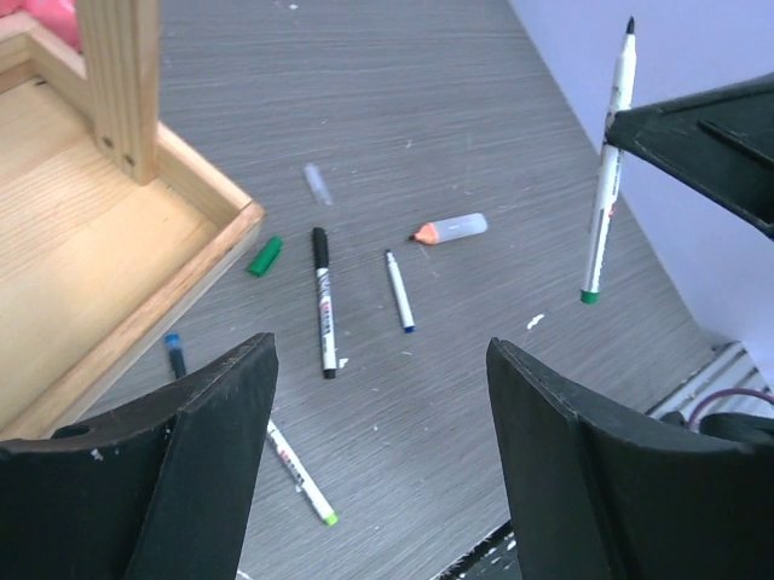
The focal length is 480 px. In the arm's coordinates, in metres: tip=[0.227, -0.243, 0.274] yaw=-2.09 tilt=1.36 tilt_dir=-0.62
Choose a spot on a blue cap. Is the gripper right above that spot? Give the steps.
Blue cap: pixel (172, 338)
Where the gripper would land: (238, 449)
Error right in the image ≈ -0.062 m
Error up in the image ≈ 0.075 m
Image right, in the arm's axes = (cos(yaw), sin(yaw)) = (cos(-2.09), sin(-2.09)) = (-0.496, -0.868)
Image up, in the arm's axes = (-sin(yaw), cos(yaw)) = (0.868, -0.496)
Move = error right * image right + error up * image up = -0.062 * (-0.496, -0.868) + 0.075 * (0.868, -0.496) = (0.096, 0.017) m
New position = tip + move = (0.227, -0.243) + (0.096, 0.017) = (0.323, -0.226) m
Distance to move = sqrt(0.096^2 + 0.017^2) = 0.097 m
Lined up (within 0.02 m)? 0.097 >= 0.02, so no
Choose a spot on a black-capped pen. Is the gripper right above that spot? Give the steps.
Black-capped pen: pixel (324, 302)
Where the gripper would land: (238, 449)
Error right in the image ≈ 0.054 m
Error up in the image ≈ 0.127 m
Image right, in the arm's axes = (cos(yaw), sin(yaw)) = (cos(-2.09), sin(-2.09)) = (-0.496, -0.868)
Image up, in the arm's axes = (-sin(yaw), cos(yaw)) = (0.868, -0.496)
Move = error right * image right + error up * image up = 0.054 * (-0.496, -0.868) + 0.127 * (0.868, -0.496) = (0.083, -0.110) m
New position = tip + move = (0.227, -0.243) + (0.083, -0.110) = (0.310, -0.353) m
Distance to move = sqrt(0.083^2 + (-0.110)^2) = 0.138 m
Lined up (within 0.02 m)? 0.138 >= 0.02, so no
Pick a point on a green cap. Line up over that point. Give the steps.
Green cap: pixel (265, 255)
Where the gripper would land: (238, 449)
Error right in the image ≈ -0.003 m
Error up in the image ≈ 0.160 m
Image right, in the arm's axes = (cos(yaw), sin(yaw)) = (cos(-2.09), sin(-2.09)) = (-0.496, -0.868)
Image up, in the arm's axes = (-sin(yaw), cos(yaw)) = (0.868, -0.496)
Move = error right * image right + error up * image up = -0.003 * (-0.496, -0.868) + 0.160 * (0.868, -0.496) = (0.140, -0.077) m
New position = tip + move = (0.227, -0.243) + (0.140, -0.077) = (0.367, -0.320) m
Distance to move = sqrt(0.140^2 + (-0.077)^2) = 0.160 m
Already lined up (within 0.02 m)? 0.160 >= 0.02, so no
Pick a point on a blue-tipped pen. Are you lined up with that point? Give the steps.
Blue-tipped pen: pixel (400, 290)
Where the gripper would land: (238, 449)
Error right in the image ≈ 0.129 m
Error up in the image ≈ 0.155 m
Image right, in the arm's axes = (cos(yaw), sin(yaw)) = (cos(-2.09), sin(-2.09)) = (-0.496, -0.868)
Image up, in the arm's axes = (-sin(yaw), cos(yaw)) = (0.868, -0.496)
Move = error right * image right + error up * image up = 0.129 * (-0.496, -0.868) + 0.155 * (0.868, -0.496) = (0.071, -0.189) m
New position = tip + move = (0.227, -0.243) + (0.071, -0.189) = (0.298, -0.432) m
Distance to move = sqrt(0.071^2 + (-0.189)^2) = 0.202 m
Lined up (within 0.02 m)? 0.202 >= 0.02, so no
